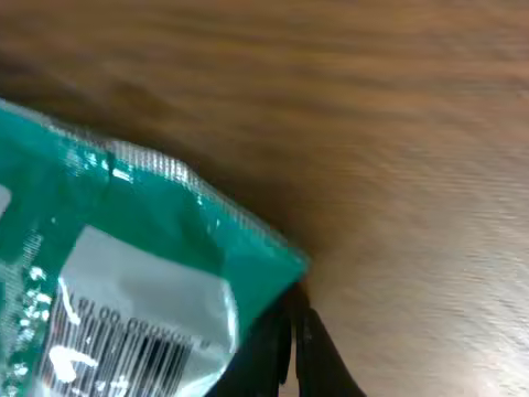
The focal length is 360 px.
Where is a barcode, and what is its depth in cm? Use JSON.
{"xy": [127, 360], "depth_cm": 9.1}
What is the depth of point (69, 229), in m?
0.094
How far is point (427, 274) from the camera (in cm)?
9.2
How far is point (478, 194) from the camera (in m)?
0.086
